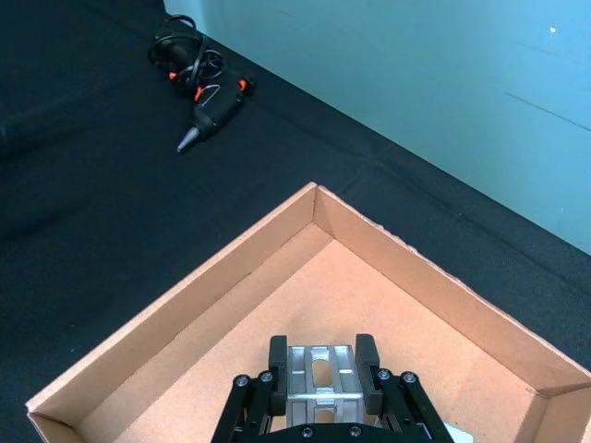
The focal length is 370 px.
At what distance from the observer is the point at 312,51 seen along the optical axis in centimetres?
72.1

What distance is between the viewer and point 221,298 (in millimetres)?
241

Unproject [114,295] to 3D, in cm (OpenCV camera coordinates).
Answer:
(-11.9, 4.9, 24.0)

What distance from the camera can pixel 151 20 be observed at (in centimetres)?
46.8

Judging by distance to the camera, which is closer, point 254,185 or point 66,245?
point 66,245

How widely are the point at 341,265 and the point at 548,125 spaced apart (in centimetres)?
42.6

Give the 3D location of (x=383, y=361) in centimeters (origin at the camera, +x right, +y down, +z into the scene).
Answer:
(5.5, 8.6, 22.3)

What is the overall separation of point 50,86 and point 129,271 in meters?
0.25

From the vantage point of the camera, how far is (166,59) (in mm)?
365

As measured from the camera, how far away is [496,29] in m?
0.47

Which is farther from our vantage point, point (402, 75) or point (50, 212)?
point (402, 75)

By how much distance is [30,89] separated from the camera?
14.45 inches

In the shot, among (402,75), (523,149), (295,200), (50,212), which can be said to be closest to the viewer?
(295,200)

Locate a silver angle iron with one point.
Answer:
[321,383]

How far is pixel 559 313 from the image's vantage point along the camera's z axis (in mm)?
252

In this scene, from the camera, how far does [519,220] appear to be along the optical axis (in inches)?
11.79

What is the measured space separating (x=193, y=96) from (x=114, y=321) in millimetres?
233

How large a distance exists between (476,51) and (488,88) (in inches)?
2.17
